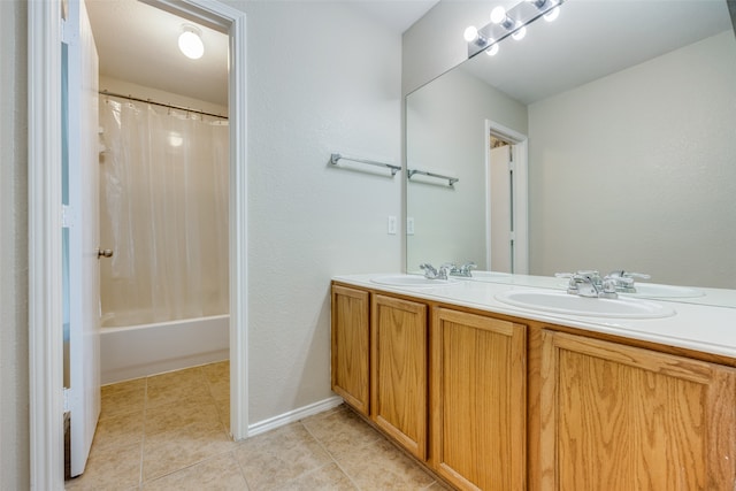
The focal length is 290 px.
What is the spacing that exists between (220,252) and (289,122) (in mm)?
1670

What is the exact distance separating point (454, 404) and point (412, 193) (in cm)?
133

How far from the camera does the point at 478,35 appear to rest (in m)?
1.56

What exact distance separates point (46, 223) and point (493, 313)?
58.2 inches

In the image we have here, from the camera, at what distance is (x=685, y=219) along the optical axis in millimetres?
985

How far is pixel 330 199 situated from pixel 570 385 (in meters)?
1.35

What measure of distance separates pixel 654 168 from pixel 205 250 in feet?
9.74

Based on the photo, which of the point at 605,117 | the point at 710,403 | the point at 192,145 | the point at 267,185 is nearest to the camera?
the point at 710,403

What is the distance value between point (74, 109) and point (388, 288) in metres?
1.45

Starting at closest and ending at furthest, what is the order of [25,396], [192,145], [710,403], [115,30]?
[710,403] < [25,396] < [115,30] < [192,145]

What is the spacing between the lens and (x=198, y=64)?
2188 millimetres

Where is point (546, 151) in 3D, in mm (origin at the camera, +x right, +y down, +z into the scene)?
(813, -428, 1337)

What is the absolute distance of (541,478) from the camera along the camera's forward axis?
787 millimetres

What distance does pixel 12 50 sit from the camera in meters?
0.92

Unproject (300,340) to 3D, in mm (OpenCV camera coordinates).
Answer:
(-367, 520, 1604)

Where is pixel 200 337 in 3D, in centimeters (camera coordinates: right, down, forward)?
(-135, 74, 238)

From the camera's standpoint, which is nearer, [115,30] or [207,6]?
[207,6]

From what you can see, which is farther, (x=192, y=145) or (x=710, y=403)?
(x=192, y=145)

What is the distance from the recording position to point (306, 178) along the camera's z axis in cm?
161

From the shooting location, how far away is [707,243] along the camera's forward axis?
0.95 m

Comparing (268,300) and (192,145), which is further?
(192,145)

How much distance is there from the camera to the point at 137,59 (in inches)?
82.5

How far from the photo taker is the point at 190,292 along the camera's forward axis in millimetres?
2535
